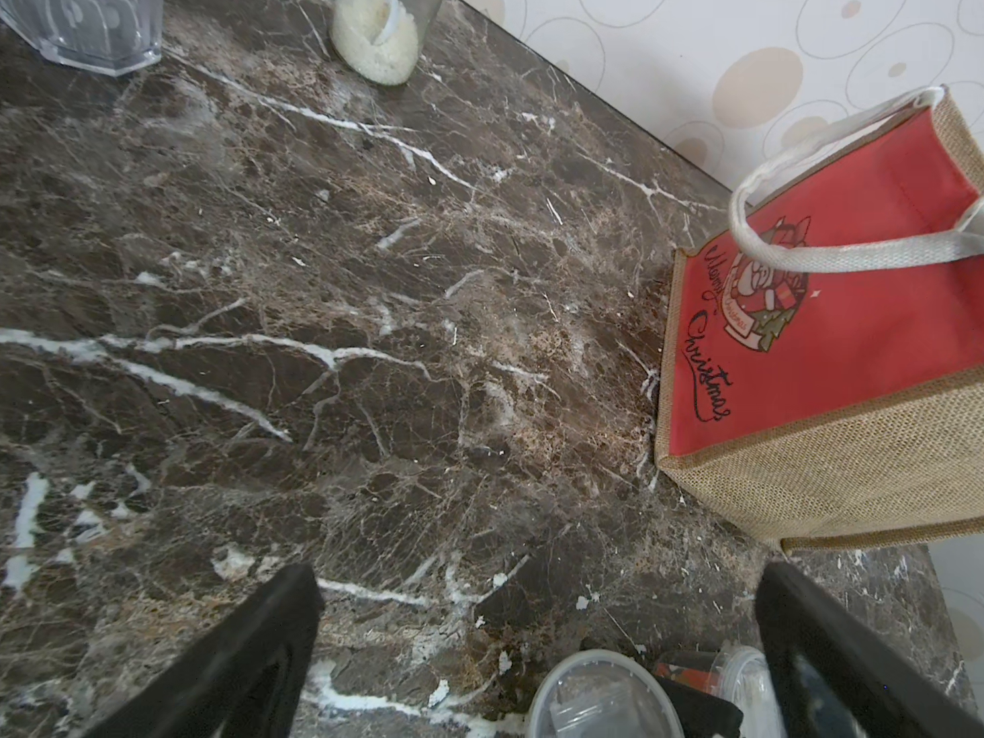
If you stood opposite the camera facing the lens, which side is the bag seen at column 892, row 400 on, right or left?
left
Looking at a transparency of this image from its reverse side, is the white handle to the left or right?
left
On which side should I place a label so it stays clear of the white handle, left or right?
left
